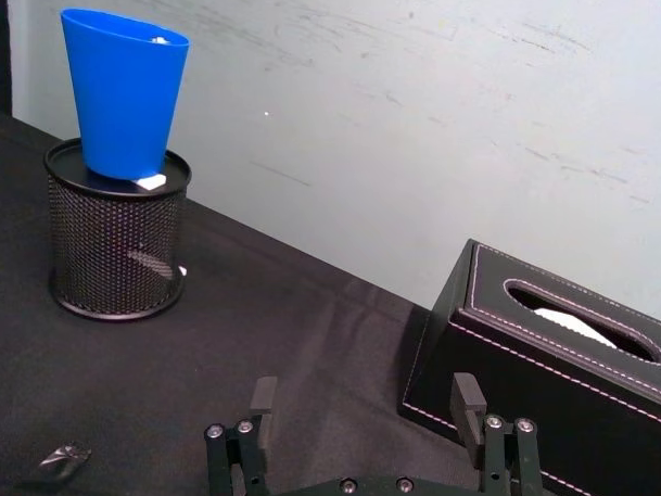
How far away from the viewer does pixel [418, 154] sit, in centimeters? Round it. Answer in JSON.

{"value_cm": 68}

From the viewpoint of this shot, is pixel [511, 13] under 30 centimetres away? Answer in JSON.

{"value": false}

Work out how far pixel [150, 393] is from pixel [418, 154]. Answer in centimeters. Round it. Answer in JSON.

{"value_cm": 54}

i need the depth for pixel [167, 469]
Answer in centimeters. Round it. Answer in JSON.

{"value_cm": 22}

